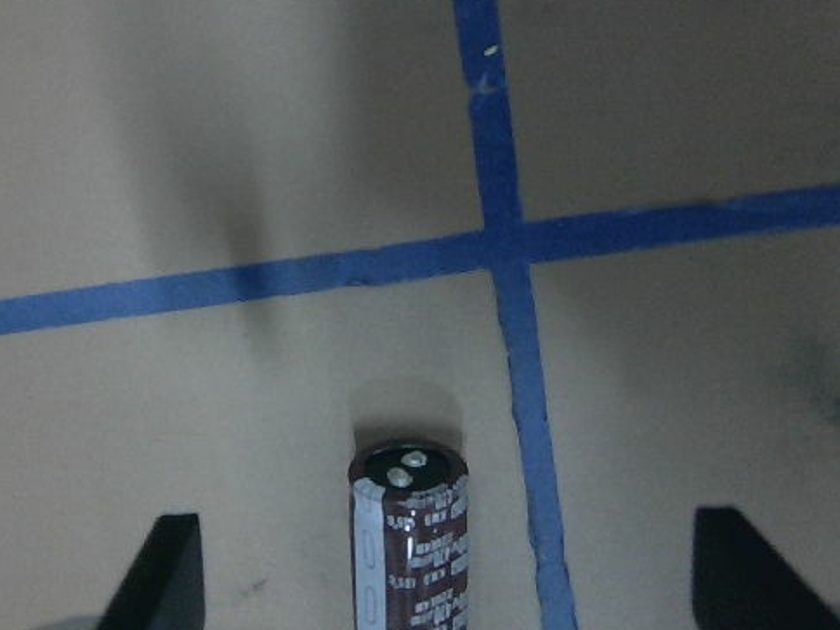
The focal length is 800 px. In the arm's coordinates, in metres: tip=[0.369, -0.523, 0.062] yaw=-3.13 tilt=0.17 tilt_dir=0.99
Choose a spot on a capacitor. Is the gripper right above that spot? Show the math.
Capacitor: pixel (410, 542)
Where the gripper would land: (443, 399)
Gap right in the image ≈ -0.007 m
Gap up in the image ≈ -0.027 m
Image right, in the arm's axes = (cos(yaw), sin(yaw)) = (cos(-3.13), sin(-3.13)) = (-1.000, -0.012)
Image up, in the arm's axes = (-sin(yaw), cos(yaw)) = (0.012, -1.000)
Move = gap right · image right + gap up · image up = -0.007 · (-1.000, -0.012) + (-0.027) · (0.012, -1.000) = (0.007, 0.027) m
Goal = tip + move = (0.369, -0.523) + (0.007, 0.027) = (0.376, -0.496) m
Length of the move = √(0.007² + 0.027²) = 0.028 m
Lined up (within 0.02 m)? 0.028 ≥ 0.02, so no
